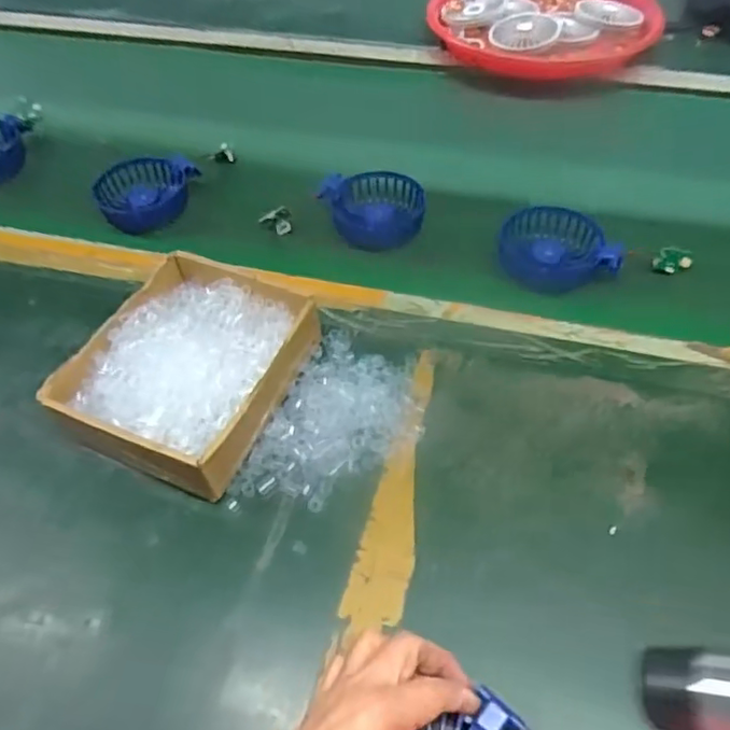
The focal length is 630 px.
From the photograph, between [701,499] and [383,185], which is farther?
[383,185]

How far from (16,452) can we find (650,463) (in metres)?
0.469

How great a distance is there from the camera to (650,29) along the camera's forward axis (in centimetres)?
76.5

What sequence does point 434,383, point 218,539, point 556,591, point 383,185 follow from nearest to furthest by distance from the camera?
point 556,591 → point 218,539 → point 434,383 → point 383,185

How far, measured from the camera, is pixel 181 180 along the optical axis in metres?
0.625

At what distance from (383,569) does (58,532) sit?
0.228m

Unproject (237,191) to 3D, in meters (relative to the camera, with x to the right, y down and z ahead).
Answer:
(-0.134, -0.183, 0.662)

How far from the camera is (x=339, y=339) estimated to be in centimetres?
51.6

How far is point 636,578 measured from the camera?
1.299 ft

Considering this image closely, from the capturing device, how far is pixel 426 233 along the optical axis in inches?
25.51

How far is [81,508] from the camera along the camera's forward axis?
1.474 ft

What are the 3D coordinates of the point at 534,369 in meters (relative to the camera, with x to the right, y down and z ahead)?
(0.130, 0.004, 0.483)

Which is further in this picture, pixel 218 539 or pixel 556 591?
pixel 218 539

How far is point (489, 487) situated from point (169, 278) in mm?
298

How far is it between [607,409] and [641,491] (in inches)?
2.54

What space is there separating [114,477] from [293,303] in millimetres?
184

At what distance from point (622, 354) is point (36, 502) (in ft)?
1.488

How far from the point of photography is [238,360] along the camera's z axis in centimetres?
45.7

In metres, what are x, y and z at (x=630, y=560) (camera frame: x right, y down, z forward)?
(0.169, 0.125, 0.402)

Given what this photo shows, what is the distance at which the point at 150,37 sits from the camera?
877 mm

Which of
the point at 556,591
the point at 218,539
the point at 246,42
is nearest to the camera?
the point at 556,591

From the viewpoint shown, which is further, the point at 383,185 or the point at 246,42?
the point at 246,42

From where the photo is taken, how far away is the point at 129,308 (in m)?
0.486
